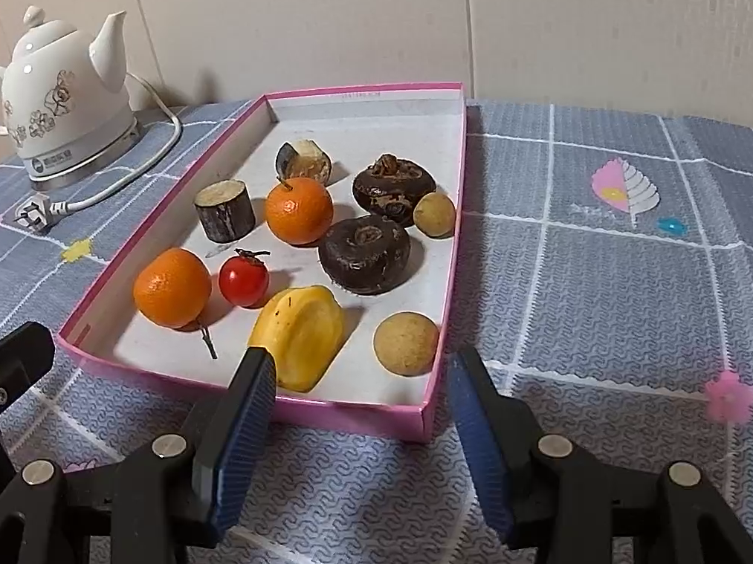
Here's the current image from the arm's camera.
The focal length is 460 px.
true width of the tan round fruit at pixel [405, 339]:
1.0 inches
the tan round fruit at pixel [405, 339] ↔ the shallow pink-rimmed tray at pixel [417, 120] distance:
9.8 inches
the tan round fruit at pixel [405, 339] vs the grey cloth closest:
The grey cloth
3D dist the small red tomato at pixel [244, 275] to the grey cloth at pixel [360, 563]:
5.7 inches
